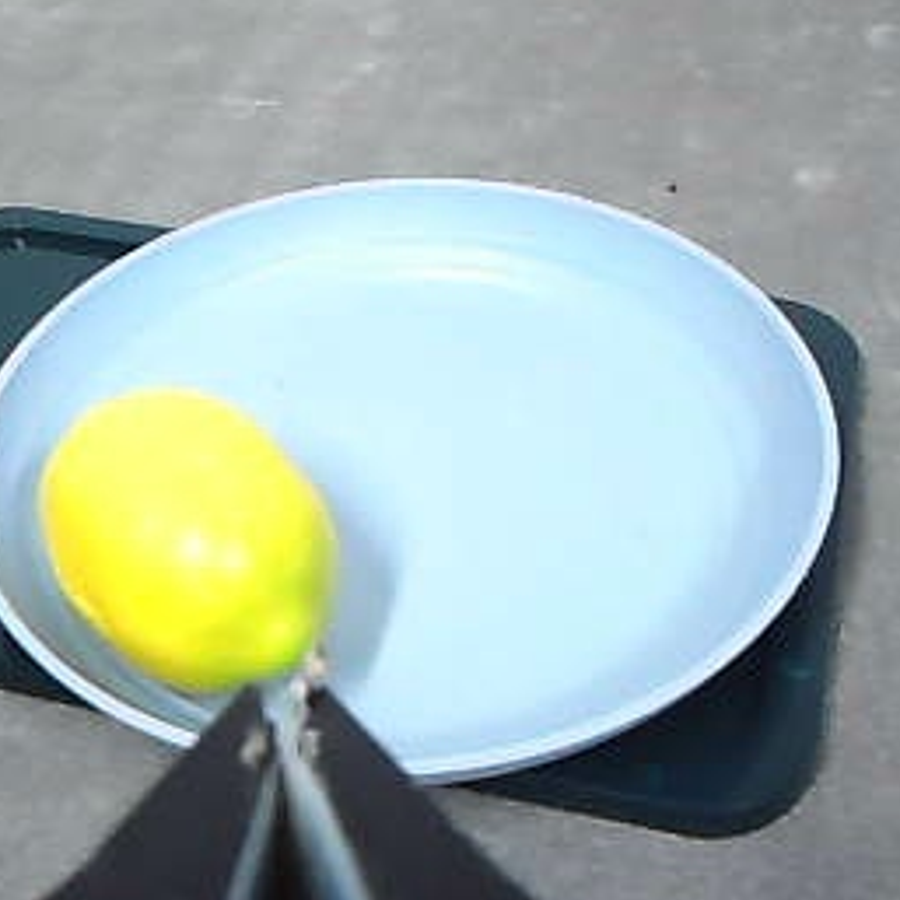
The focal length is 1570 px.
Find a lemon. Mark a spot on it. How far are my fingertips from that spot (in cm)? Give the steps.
Where the fingertips would meet: pixel (296, 802), depth ≈ 12.3 cm
Lemon: pixel (190, 534), depth ≈ 30.6 cm
Ahead = object depth - fingertip depth = 30.6 - 12.3 = 18.3 cm
Right of the fingertips ≈ -1.9 cm
Down from the fingertips ≈ -0.8 cm
Distance = √(ahead² + right² + down²) = √(18.3² + (-1.9)² + (-0.8)²) = 18.4 cm
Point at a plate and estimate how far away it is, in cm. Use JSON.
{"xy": [562, 428], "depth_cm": 38.6}
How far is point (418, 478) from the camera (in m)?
0.38
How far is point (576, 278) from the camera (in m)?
0.41
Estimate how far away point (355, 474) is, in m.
0.38
